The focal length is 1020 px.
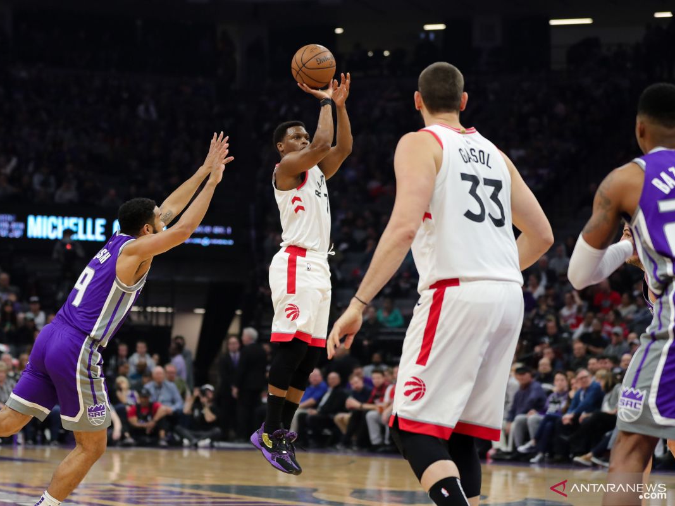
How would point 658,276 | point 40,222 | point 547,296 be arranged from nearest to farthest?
point 658,276
point 547,296
point 40,222

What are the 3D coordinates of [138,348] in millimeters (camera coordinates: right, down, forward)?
(-3397, 1639, 17449)

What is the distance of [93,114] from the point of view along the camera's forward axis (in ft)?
89.5

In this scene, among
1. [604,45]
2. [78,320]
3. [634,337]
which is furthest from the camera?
[604,45]

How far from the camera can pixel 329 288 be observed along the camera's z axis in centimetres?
773

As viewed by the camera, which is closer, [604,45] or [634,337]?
[634,337]

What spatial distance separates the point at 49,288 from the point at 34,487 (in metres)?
13.6

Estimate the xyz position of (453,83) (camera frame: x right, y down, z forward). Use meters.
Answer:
(0.55, -0.81, 4.88)

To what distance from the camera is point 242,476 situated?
10.9 meters

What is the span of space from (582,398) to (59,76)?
19126 mm

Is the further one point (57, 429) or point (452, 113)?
point (57, 429)

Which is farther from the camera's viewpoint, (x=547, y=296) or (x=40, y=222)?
(x=40, y=222)

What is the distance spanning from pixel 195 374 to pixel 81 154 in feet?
24.5

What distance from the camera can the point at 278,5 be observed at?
30.6 metres

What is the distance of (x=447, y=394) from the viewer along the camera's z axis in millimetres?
4571

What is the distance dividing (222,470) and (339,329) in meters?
7.64

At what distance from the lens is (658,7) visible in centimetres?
2744

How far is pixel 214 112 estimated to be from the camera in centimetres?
2822

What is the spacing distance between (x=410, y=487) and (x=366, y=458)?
14.3 ft

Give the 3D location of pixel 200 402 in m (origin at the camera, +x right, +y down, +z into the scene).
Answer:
(-2.26, 2.47, 16.89)

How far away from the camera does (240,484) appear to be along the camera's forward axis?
9.93 metres

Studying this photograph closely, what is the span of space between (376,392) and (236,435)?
278cm

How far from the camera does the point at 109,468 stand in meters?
11.4
